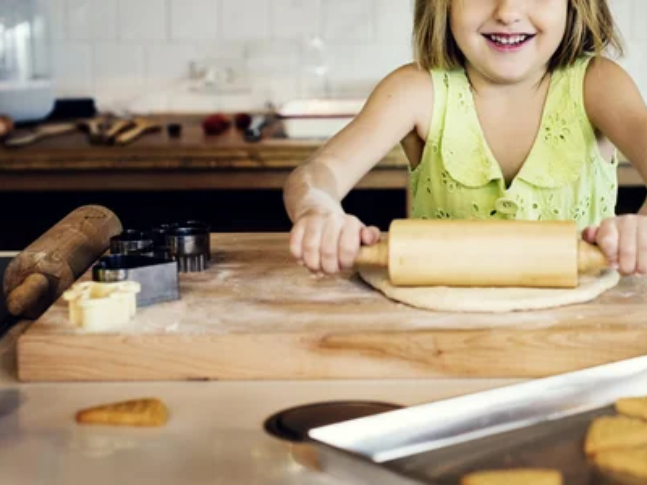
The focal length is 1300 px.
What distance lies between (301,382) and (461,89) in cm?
88

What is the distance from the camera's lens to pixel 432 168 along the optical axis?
82.2 inches

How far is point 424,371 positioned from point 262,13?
7.52 ft

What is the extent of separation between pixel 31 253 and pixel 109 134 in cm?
137

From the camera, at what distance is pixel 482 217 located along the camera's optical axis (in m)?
2.02

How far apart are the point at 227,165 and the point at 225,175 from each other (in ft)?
0.09

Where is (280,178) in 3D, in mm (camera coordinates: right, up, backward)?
(-94, 141, -2856)

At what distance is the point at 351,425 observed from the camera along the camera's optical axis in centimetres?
99

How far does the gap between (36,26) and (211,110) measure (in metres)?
0.50

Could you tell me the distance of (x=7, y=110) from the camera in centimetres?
320

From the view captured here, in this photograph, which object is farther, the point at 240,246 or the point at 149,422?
the point at 240,246

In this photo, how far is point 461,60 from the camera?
206 centimetres

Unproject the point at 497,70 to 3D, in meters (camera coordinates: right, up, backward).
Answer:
(0.26, 0.26, -1.92)

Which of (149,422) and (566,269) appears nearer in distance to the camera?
(149,422)

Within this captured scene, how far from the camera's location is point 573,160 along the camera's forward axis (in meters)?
2.01

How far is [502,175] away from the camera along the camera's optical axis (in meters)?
2.01

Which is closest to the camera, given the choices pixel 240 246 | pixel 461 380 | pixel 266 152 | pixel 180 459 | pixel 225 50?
pixel 180 459

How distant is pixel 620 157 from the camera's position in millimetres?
2876

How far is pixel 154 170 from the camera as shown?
2870 millimetres

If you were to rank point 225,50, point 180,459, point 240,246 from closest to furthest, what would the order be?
point 180,459, point 240,246, point 225,50

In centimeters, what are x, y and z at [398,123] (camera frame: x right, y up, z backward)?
(12, 19, -202)

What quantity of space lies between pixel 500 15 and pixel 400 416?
0.96 meters

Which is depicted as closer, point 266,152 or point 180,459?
point 180,459
